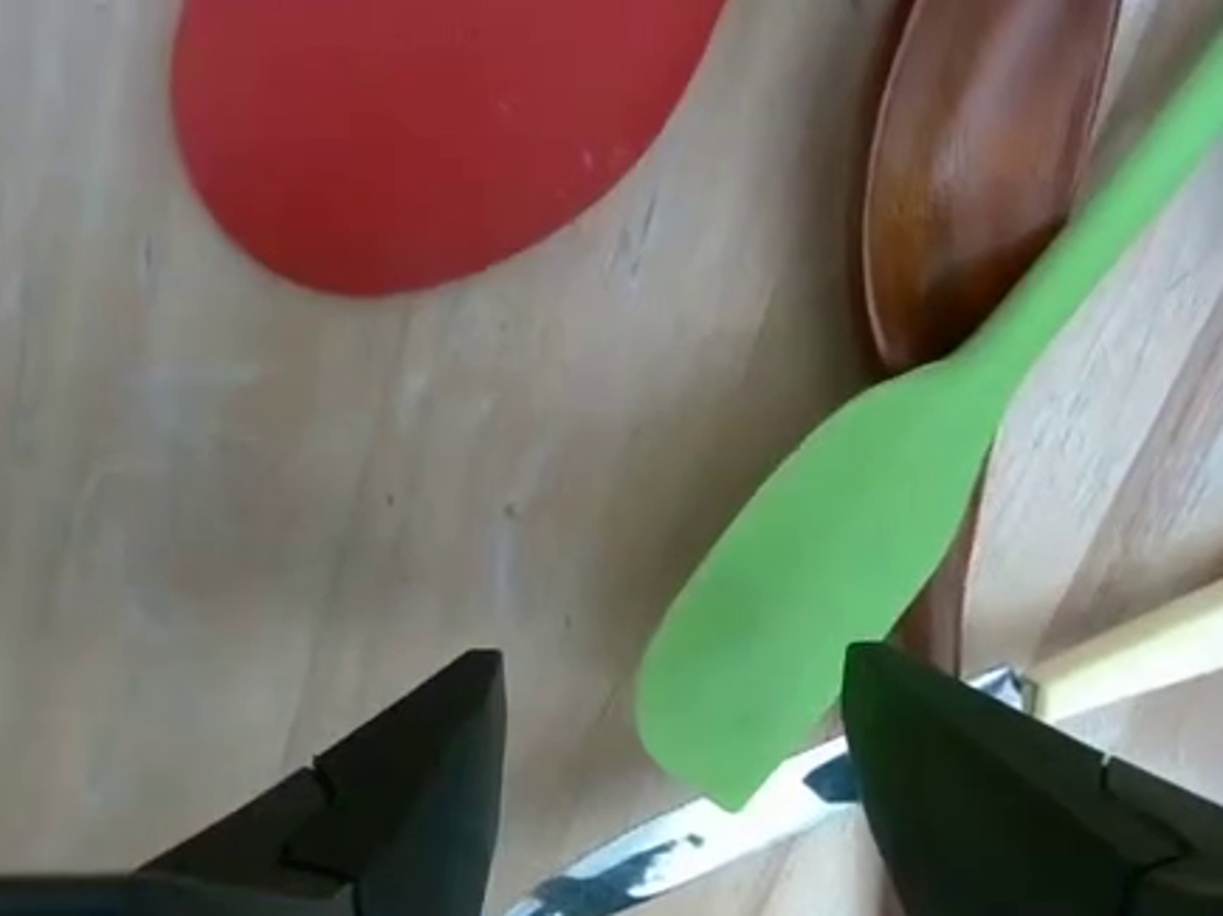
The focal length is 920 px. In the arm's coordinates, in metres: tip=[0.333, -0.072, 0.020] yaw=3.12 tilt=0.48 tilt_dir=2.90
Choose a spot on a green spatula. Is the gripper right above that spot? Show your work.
Green spatula: pixel (815, 567)
Going straight down, the gripper lands at: (570, 580)
Error right in the image: about 0.029 m
Error up in the image: about 0.003 m
Image right, in the arm's axes = (cos(yaw), sin(yaw)) = (cos(3.12), sin(3.12)) = (-1.000, 0.022)
Image up, in the arm's axes = (-sin(yaw), cos(yaw)) = (-0.022, -1.000)
Move = error right * image right + error up * image up = 0.029 * (-1.000, 0.022) + 0.003 * (-0.022, -1.000) = (-0.029, -0.002) m
Goal = tip + move = (0.333, -0.072) + (-0.029, -0.002) = (0.304, -0.074) m
Distance to move = sqrt((-0.029)^2 + (-0.002)^2) = 0.029 m
Lined up (within 0.02 m)? 0.029 >= 0.02, so no
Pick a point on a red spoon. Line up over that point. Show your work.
Red spoon: pixel (410, 128)
Going straight down, the gripper lands at: (570, 580)
Error right in the image: about -0.019 m
Error up in the image: about 0.060 m
Image right, in the arm's axes = (cos(yaw), sin(yaw)) = (cos(3.12), sin(3.12)) = (-1.000, 0.022)
Image up, in the arm's axes = (-sin(yaw), cos(yaw)) = (-0.022, -1.000)
Move = error right * image right + error up * image up = -0.019 * (-1.000, 0.022) + 0.060 * (-0.022, -1.000) = (0.018, -0.060) m
Goal = tip + move = (0.333, -0.072) + (0.018, -0.060) = (0.351, -0.132) m
Distance to move = sqrt(0.018^2 + (-0.060)^2) = 0.063 m
Lined up already (within 0.02 m)? 0.063 >= 0.02, so no
